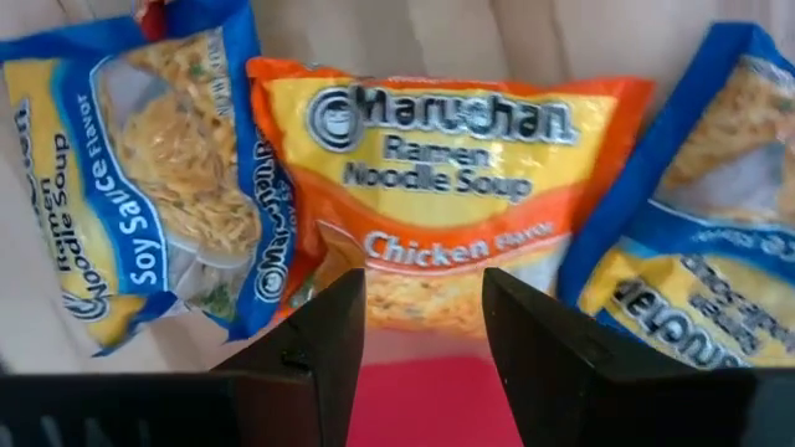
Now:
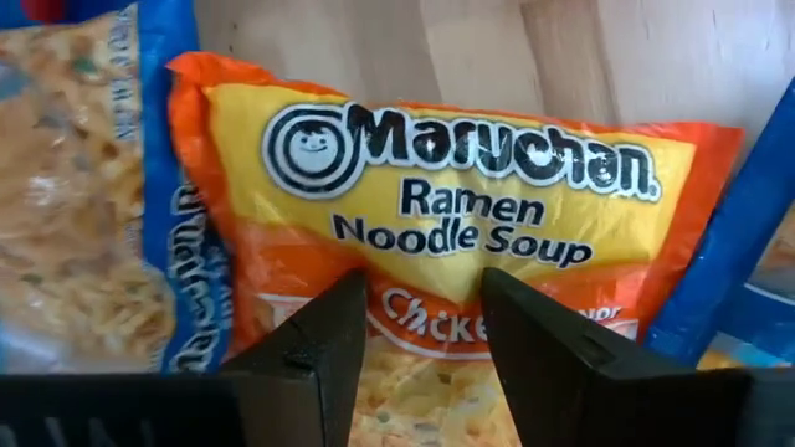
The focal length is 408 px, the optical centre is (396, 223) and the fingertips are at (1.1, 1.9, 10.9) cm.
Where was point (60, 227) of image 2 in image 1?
[194, 172]
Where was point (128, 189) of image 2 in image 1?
[228, 146]
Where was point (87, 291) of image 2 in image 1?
[208, 211]
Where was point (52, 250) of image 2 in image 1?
[190, 186]
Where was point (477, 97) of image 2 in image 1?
[452, 60]
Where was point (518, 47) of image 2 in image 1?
[485, 23]
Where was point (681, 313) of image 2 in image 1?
[601, 225]
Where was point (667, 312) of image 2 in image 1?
[591, 224]
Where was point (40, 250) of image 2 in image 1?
[183, 186]
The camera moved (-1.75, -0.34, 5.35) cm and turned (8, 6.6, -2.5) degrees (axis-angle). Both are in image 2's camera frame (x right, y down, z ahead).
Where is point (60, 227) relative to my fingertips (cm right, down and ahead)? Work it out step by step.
In image 1: (194, 172)
Lens distortion: small
Corrected for the turn = (194, 172) rotated by (-8, -6.6, 2.5) degrees = (135, 217)
Disparity in x = 135 - 60 = 75 px
Pixels from centre = 135 - 396 = -261 px
Depth = (focal length · move right - pixels from centre · move ahead) / disparity = (408 · (-1.75) - (-261) · 5.35) / 75 = (-714 - (-1396.35)) / 75 = 682.35 / 75 = 9.1 cm
Right of the camera ≈ -7.7 cm
Down from the camera ≈ 0.1 cm
From the fingertips = (right, down, depth) - fingertips = (-7.7, 0.1, 9.1) - (1.1, 1.9, 10.9) = (-8.8, -1.8, -1.8) cm
Between the fingers? no
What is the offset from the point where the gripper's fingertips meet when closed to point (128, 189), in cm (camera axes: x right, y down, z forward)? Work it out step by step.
In image 1: (228, 146)
Lens distortion: small
Corrected for the turn = (228, 146) rotated by (-8, -6.6, 2.5) degrees = (176, 193)
Disparity in x = 176 - 128 = 48 px
Pixels from centre = 176 - 396 = -220 px
Depth = (focal length · move right - pixels from centre · move ahead) / disparity = (408 · (-1.75) - (-220) · 5.35) / 48 = (-714 - (-1177)) / 48 = 463 / 48 = 9.6 cm
Right of the camera = (x - centre x) · depth / focal length = (128 - 396) · 9.6 / 408 = -6.3 cm
Down from the camera = (y - centre y) · depth / focal length = (189 - 223) · 9.6 / 408 = -0.8 cm
From the fingertips = (right, down, depth) - fingertips = (-6.3, -0.8, 9.6) - (1.1, 1.9, 10.9) = (-7.4, -2.7, -1.3) cm
Between the fingers? no
